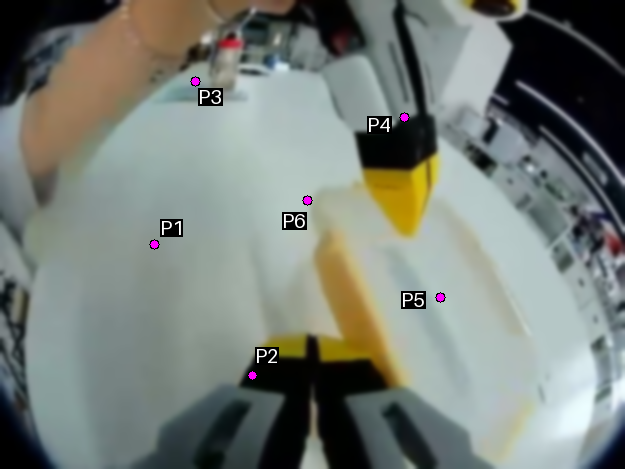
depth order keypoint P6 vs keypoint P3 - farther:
keypoint P3
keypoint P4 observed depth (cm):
7.2
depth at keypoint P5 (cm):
20.7
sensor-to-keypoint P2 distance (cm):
6.5
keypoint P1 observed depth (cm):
16.4
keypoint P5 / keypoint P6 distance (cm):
18.8
